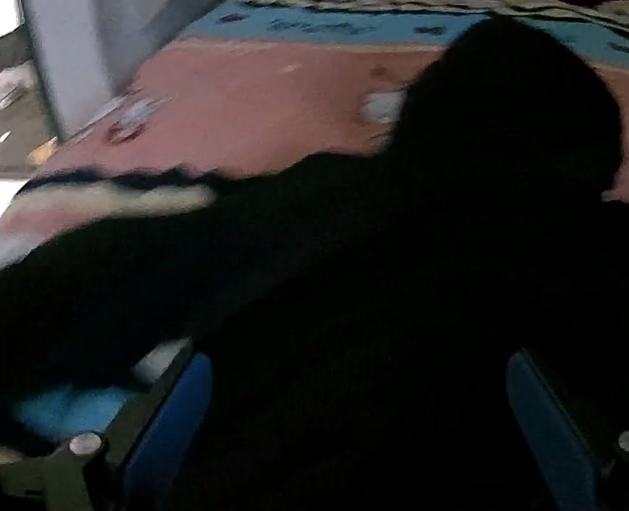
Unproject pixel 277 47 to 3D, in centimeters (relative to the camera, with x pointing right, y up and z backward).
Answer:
(-8.3, 42.3, -83.8)

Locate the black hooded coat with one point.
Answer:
(365, 266)

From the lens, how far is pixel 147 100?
0.659 metres

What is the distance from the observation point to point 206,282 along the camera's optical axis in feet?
1.006

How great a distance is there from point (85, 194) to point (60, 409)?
269 mm

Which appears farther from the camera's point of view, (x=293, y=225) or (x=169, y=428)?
(x=293, y=225)

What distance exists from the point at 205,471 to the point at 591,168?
18.35 inches

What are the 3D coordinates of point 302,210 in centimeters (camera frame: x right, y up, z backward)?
(-1.0, 3.5, -35.0)

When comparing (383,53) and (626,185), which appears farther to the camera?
(383,53)

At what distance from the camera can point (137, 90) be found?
0.711m

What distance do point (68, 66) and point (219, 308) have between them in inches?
46.85

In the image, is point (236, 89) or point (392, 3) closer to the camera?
point (236, 89)

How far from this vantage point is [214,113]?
60.4cm

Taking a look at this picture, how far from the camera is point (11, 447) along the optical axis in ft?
0.819

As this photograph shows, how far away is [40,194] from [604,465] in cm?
59.0

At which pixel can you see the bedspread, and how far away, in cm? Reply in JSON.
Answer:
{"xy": [257, 92], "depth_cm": 65.8}

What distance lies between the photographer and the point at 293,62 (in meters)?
0.758

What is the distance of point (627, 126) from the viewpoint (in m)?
0.603

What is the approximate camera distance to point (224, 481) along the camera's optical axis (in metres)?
0.215
